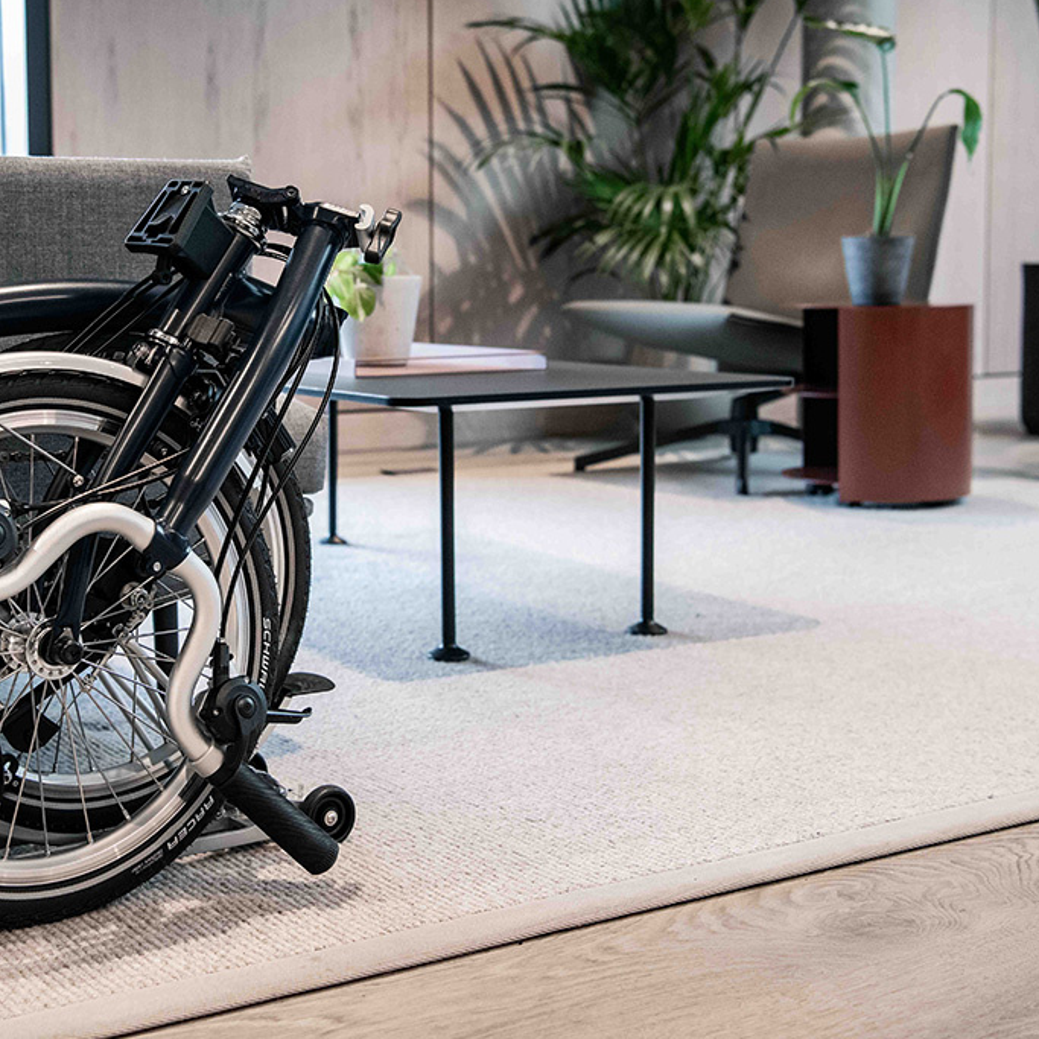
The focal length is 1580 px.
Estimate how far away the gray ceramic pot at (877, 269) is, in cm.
365.8
